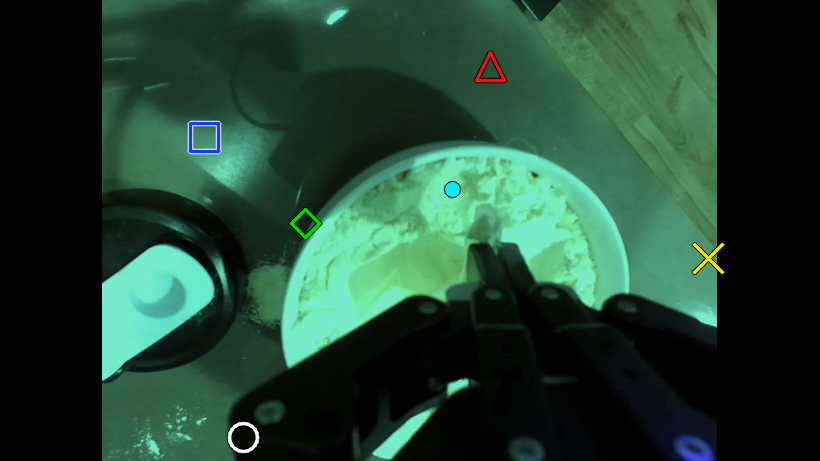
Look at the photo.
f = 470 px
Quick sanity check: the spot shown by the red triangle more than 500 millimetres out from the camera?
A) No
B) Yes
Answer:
A
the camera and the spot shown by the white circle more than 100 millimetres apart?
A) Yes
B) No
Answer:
B
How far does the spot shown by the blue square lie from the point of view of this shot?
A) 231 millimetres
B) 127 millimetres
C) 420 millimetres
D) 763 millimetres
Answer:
A
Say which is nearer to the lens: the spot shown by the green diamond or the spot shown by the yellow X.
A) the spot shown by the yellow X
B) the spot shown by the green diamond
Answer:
B
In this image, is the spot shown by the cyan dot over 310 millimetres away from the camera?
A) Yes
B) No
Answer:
B
